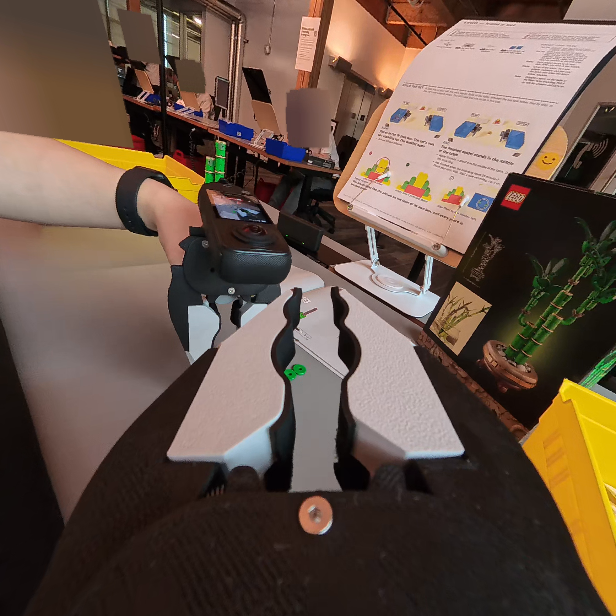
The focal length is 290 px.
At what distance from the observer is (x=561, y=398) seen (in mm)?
261

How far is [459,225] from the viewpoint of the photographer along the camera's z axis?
0.452 meters

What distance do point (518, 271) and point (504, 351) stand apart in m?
0.096

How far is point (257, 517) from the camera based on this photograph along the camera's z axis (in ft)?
0.162

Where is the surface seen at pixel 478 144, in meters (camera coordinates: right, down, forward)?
(0.273, -0.259, 0.448)

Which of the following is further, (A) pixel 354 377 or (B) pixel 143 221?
(B) pixel 143 221

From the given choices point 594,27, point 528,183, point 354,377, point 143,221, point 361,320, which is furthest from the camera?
point 594,27

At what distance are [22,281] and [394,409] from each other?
48.2cm

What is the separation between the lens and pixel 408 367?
3.34 inches

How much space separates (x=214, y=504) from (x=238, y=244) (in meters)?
0.134

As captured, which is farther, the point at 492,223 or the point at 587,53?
the point at 587,53

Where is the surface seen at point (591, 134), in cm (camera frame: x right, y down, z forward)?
(308.1, -187.1, 299.9)

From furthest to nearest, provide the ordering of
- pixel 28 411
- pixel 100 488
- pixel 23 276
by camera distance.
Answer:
pixel 23 276
pixel 28 411
pixel 100 488

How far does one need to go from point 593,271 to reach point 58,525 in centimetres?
46.0

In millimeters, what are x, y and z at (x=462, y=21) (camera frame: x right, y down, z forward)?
(304, -556, 558)

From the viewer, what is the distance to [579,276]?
27.1 centimetres

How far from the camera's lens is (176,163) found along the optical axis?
0.711m

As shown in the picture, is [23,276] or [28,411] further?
[23,276]

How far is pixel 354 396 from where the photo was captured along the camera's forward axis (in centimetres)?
7.6

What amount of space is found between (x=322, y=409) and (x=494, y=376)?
0.221m

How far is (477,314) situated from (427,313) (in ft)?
0.642

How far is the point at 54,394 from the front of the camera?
10.07 inches

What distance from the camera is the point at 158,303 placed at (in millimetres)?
397
